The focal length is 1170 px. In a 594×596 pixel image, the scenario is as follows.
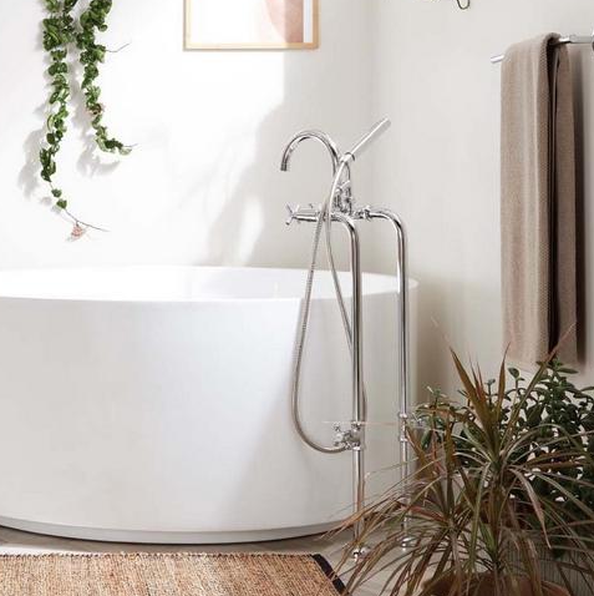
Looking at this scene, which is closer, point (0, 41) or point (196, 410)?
point (196, 410)

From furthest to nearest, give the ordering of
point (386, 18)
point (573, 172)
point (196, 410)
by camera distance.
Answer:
point (386, 18) → point (196, 410) → point (573, 172)

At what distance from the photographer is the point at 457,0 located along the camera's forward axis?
323cm

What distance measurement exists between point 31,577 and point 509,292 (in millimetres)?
1271

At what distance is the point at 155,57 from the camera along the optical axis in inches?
166

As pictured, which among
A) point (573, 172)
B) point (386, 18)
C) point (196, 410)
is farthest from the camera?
point (386, 18)

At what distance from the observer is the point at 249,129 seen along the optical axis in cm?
428

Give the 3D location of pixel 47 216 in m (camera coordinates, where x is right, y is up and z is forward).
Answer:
(-0.90, 0.29, 4.21)

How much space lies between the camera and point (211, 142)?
14.0ft

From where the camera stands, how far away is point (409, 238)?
384 centimetres

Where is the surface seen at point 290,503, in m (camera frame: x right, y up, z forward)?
(-0.02, -0.51, 2.96)

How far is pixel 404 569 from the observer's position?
1.85 meters

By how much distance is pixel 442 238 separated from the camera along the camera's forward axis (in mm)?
3454

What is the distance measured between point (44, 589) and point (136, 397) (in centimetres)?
51

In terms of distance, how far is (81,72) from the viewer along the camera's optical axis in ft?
13.8

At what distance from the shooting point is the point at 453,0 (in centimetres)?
335

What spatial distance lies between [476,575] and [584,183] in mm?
967

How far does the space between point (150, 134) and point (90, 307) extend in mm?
1489

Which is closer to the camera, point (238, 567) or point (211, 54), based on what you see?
point (238, 567)

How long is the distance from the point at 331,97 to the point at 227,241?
650 millimetres

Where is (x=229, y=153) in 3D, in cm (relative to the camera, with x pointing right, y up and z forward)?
(-25, 53, 427)

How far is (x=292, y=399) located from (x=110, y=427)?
0.46 m

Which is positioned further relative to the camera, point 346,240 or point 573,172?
point 346,240
